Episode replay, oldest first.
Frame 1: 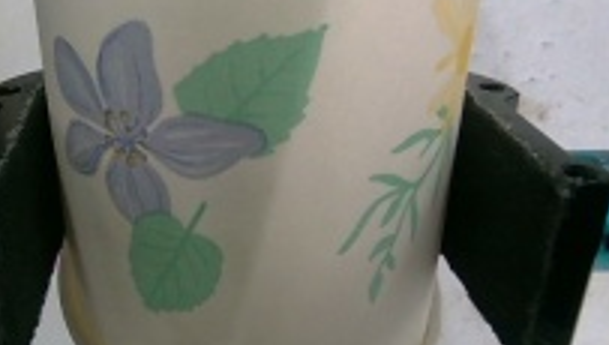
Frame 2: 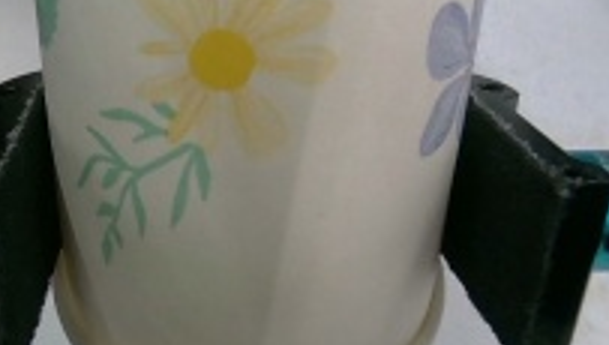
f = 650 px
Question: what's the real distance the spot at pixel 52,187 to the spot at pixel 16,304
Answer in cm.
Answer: 1.9

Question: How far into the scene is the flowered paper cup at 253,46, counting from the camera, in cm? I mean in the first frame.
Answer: 7.0

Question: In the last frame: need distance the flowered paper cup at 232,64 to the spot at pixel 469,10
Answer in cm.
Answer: 3.0

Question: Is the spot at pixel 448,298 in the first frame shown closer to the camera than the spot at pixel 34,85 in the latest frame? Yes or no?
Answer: no

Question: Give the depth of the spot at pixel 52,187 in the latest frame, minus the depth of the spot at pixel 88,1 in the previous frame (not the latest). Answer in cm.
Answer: 2.0

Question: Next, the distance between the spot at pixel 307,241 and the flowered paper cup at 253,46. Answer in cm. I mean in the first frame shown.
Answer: 2.6

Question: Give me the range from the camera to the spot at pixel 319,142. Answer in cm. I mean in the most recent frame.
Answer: 7.6

